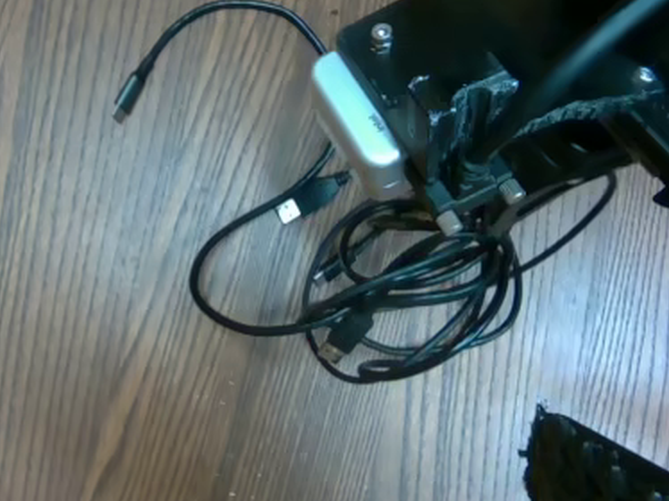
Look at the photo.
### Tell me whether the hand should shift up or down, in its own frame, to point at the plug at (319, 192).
down

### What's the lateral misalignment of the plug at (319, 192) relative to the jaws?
right by 39 mm

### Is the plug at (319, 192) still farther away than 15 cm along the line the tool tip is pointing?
yes

